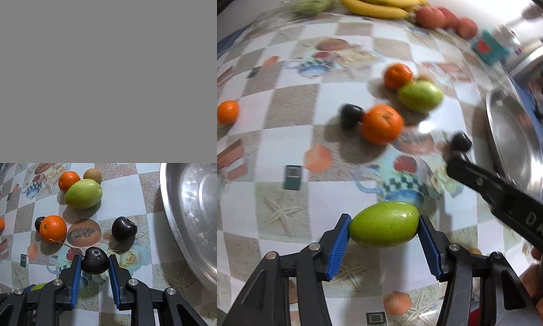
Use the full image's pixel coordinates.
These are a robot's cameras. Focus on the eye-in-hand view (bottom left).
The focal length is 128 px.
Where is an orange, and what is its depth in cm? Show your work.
Position in the image: (53, 229)
Edge pixels: (53, 215), (53, 241)
Apparent size = 241 - 215 = 26 px
True size: about 3.5 cm
Depth = focal length * true size / apparent size = 128 * 3.5 / 26 = 17.2 cm
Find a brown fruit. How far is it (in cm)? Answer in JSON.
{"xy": [92, 176], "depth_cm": 17.1}
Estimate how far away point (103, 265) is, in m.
0.12
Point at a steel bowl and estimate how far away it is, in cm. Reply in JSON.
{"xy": [166, 199], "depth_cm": 11.3}
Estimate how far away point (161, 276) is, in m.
0.12
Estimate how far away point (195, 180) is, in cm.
12.8
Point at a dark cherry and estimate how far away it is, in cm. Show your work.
Position in the image: (94, 259)
Edge pixels: (91, 274), (100, 248)
Apparent size = sqrt((100 - 91)^2 + (274 - 248)^2) = 28 px
True size: about 2.7 cm
Depth = focal length * true size / apparent size = 128 * 2.7 / 28 = 12.3 cm
